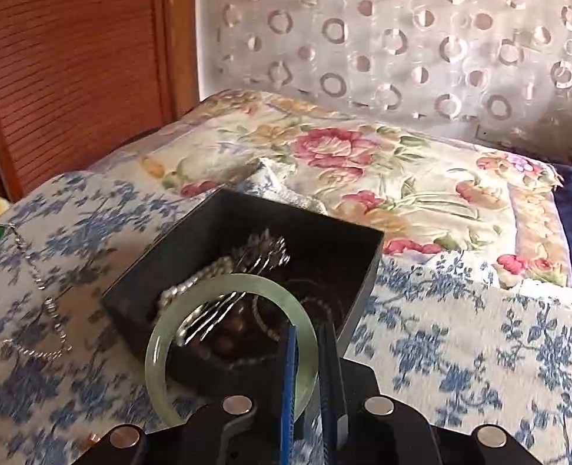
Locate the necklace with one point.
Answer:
[33,313]

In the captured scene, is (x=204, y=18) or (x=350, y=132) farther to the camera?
(x=204, y=18)

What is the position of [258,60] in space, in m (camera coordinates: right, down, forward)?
(-0.180, -1.046, 2.029)

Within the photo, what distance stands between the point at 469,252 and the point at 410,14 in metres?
1.460

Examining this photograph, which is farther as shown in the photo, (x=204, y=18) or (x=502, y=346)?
(x=204, y=18)

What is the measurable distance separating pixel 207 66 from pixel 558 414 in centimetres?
243.7

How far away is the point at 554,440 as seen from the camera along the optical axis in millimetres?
152

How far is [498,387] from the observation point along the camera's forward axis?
7.50 inches

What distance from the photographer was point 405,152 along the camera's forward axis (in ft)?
3.616

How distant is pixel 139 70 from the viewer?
3.619ft

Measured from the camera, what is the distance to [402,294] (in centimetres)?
26.0

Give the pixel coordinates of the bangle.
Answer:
(227, 336)

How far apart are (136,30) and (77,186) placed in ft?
3.013

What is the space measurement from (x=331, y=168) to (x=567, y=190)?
80.4 centimetres

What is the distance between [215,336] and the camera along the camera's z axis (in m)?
0.205

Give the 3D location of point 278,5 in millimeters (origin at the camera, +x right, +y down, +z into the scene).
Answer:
(-59, -1293, 1777)

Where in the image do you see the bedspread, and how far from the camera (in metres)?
(486, 366), 0.204 metres

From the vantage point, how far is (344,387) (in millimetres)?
86

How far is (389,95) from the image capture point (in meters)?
1.865

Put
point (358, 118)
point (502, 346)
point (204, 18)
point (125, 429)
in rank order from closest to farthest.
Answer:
point (125, 429) < point (502, 346) < point (358, 118) < point (204, 18)
